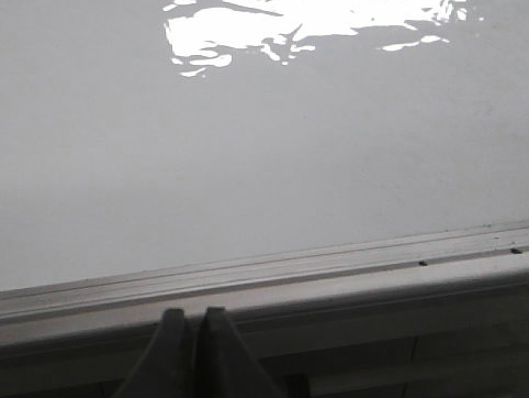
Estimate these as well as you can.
Measured at the fingertips, my distance to the rail at (172, 283) is 6.5 centimeters.
